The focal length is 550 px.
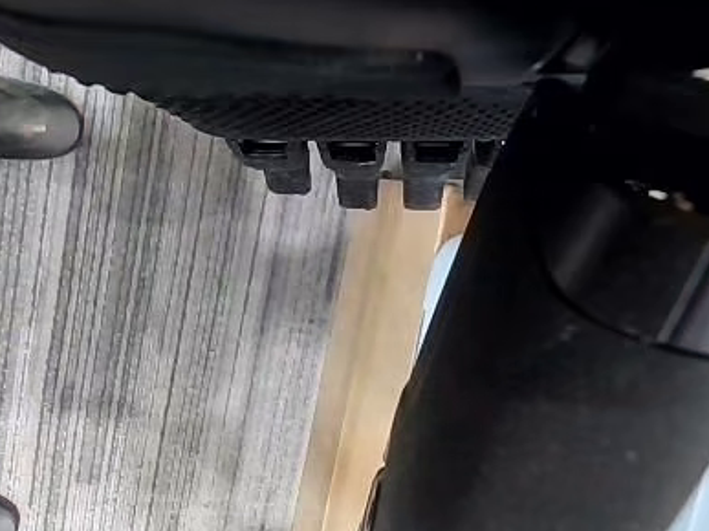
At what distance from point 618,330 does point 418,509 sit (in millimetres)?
51

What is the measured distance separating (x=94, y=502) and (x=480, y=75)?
691mm

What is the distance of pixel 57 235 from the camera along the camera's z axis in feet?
1.832

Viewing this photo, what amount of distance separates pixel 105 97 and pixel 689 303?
22.60 inches

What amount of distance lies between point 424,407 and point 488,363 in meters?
0.019

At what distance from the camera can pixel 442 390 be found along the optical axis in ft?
0.305

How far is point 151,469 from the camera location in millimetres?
642

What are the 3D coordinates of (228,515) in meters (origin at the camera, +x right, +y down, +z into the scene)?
(-0.147, 0.294, 0.686)

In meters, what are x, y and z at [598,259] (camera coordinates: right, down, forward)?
(0.031, -0.001, 0.069)

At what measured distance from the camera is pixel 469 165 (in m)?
0.157

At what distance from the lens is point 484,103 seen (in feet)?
0.271

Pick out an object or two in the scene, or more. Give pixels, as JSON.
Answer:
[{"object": "wooden board", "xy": [356, 376]}]

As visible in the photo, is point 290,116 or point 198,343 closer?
point 290,116

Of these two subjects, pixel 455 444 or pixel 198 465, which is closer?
pixel 455 444

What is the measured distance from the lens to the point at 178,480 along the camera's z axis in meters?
0.655

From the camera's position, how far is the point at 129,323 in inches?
23.53

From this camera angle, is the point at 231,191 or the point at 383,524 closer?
the point at 383,524

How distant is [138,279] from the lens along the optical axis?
59.0 cm
